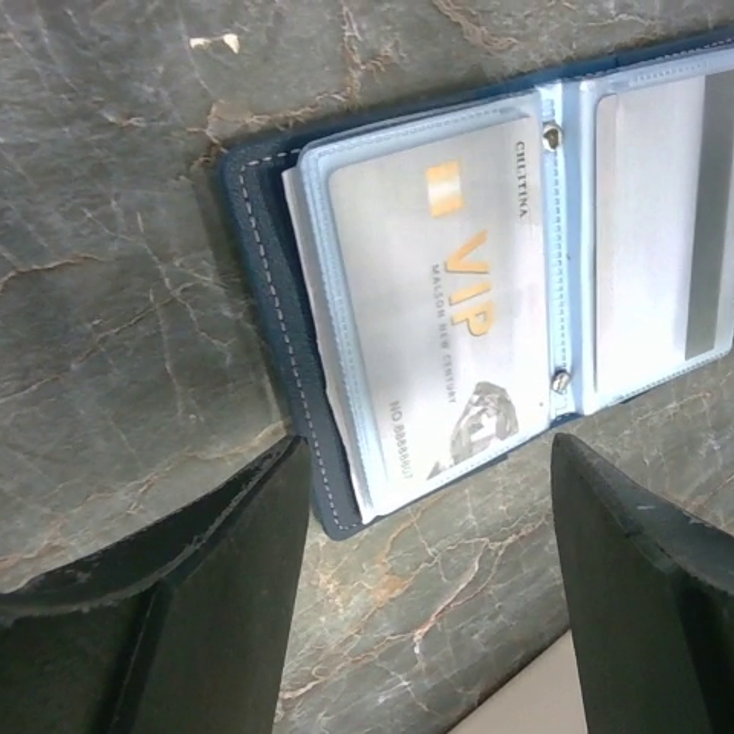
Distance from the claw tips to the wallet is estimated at 0.05 m.
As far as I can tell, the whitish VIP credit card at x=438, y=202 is 0.15 m from the camera.
